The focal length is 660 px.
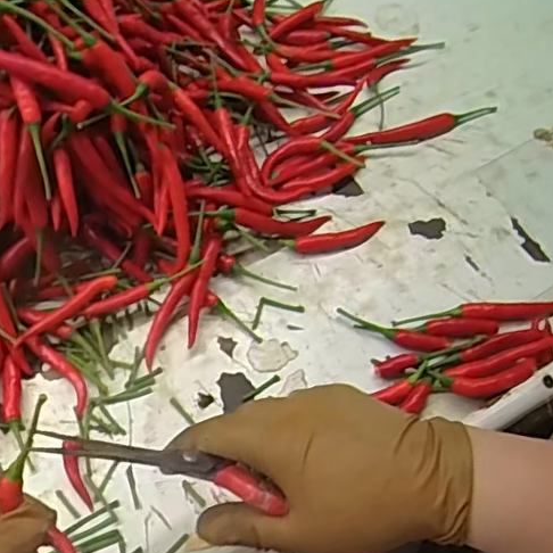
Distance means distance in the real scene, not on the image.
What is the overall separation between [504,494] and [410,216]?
28.5cm

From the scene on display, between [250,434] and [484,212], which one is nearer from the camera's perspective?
[250,434]

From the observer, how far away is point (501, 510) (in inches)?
11.66

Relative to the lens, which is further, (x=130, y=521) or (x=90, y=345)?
(x=90, y=345)

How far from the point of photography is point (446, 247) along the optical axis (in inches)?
20.61

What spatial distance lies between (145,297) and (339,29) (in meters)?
0.355

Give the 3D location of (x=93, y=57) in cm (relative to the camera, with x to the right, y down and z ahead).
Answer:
(-11.8, -14.1, 42.7)

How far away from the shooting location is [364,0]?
697 millimetres

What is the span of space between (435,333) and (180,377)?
182mm

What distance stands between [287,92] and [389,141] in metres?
0.104

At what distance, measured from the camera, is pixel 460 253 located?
1.715 ft

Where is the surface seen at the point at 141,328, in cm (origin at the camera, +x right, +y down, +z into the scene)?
(-9.6, 3.7, 46.7)

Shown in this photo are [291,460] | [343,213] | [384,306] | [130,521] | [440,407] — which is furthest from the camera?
[343,213]

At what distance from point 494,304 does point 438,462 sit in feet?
0.723

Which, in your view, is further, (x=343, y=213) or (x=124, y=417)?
(x=343, y=213)

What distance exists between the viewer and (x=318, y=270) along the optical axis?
50.2 centimetres

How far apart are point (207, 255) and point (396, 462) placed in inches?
8.94

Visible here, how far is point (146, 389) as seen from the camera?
0.443 m

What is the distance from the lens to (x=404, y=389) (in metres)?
0.442

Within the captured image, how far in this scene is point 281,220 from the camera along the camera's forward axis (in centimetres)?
51.9

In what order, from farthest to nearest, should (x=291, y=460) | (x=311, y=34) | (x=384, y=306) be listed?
1. (x=311, y=34)
2. (x=384, y=306)
3. (x=291, y=460)

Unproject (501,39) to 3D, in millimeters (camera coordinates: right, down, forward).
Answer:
(229, -242, 681)

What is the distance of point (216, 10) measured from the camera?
63.6 cm
